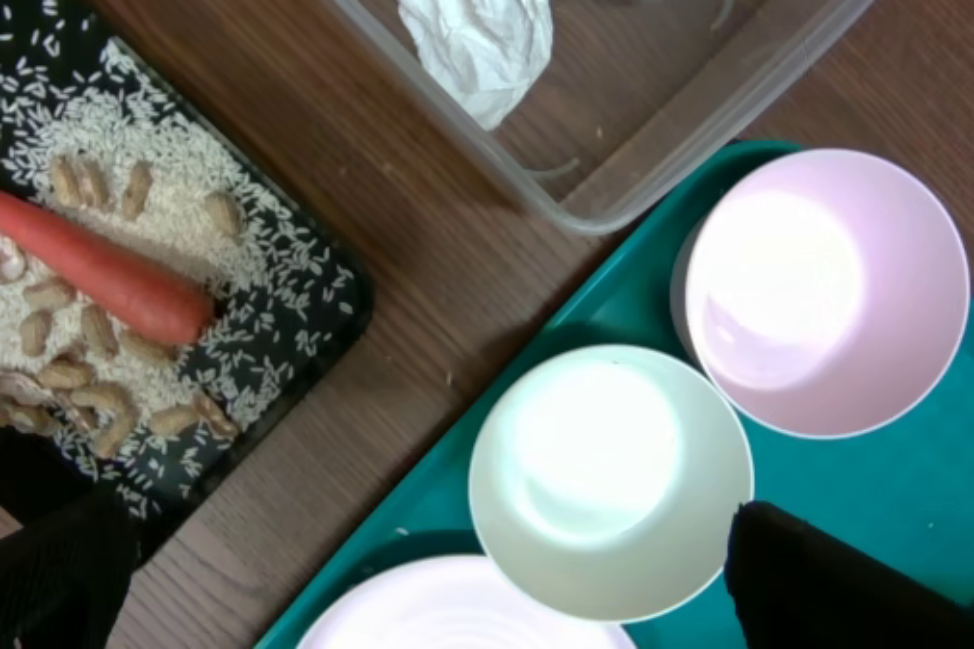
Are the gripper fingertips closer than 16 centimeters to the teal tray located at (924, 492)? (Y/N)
N
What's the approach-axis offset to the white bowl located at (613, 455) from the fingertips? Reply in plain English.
Counting only the direction the gripper points, the white bowl located at (613, 455) is ahead of the jaw tips by 16.4 centimeters.
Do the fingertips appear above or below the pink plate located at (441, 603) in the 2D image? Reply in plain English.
The fingertips appear above the pink plate located at (441, 603) in the 2D image.
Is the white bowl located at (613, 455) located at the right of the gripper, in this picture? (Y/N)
Y
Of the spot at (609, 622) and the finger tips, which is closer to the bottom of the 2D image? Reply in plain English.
The spot at (609, 622) is closer to the bottom edge than the finger tips.
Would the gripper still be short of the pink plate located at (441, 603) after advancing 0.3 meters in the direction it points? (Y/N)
N
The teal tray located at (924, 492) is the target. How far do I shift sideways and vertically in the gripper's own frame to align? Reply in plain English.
The alignment correction needed for the teal tray located at (924, 492) in the end effector's frame is 24.5 centimeters right and 14.7 centimeters down.
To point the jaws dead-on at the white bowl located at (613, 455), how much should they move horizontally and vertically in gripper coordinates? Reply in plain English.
In the gripper's frame, pointing the fingers straight at the white bowl located at (613, 455) calls for a shift of 8.5 centimeters right and 12.3 centimeters down.
